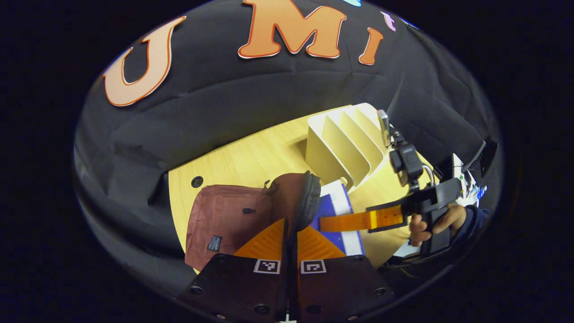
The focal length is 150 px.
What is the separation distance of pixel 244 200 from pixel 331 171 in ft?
0.869

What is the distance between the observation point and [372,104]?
0.851m

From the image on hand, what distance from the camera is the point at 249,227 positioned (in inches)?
12.48

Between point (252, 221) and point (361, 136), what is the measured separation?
435 mm

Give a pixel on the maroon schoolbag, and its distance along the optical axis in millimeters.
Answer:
[223, 215], 324 millimeters

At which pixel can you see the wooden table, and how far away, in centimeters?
(251,157), 54.9 centimeters

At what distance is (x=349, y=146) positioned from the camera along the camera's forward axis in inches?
15.59

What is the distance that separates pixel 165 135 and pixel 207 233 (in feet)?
1.235

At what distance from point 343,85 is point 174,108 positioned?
71.8 cm

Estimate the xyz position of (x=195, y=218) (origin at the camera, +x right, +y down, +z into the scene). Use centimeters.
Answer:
(-24.4, 16.3, 30.2)

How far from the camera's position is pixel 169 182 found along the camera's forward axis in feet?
1.505

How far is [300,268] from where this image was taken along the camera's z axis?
0.062 meters

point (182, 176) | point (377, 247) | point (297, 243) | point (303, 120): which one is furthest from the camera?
point (303, 120)

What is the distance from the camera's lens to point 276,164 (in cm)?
52.9

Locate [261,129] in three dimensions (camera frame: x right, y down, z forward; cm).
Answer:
(-11.1, -17.9, 61.7)

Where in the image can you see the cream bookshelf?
(345, 144)

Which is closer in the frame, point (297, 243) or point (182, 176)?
point (297, 243)

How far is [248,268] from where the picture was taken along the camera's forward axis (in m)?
0.058

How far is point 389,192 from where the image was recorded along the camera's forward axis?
0.444 meters

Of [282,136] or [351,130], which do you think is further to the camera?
[282,136]
